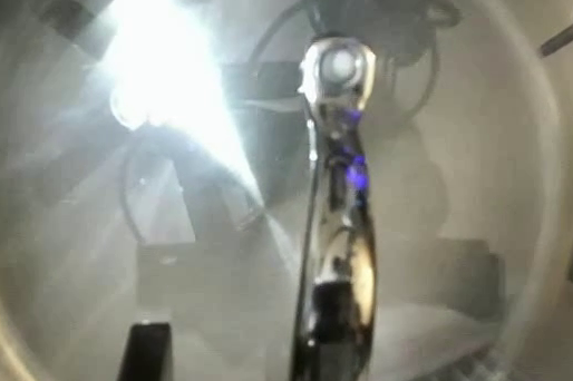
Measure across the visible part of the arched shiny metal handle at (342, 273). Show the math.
True size: about 1.5 cm
Endpoints: (299, 271), (377, 276)
Size in pixels = sqrt((377 - 299)^2 + (276 - 271)^2) = 78 px
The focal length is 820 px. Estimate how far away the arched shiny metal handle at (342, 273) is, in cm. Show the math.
Depth = focal length * true size / size in pixels = 820 * 1.5 / 78 = 15.8 cm
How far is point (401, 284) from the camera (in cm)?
32.3
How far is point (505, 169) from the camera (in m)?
0.310
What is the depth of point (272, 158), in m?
0.312
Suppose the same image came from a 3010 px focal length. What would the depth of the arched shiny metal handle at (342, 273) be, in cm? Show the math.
Depth = focal length * true size / size in pixels = 3010 * 1.5 / 78 = 57.9 cm
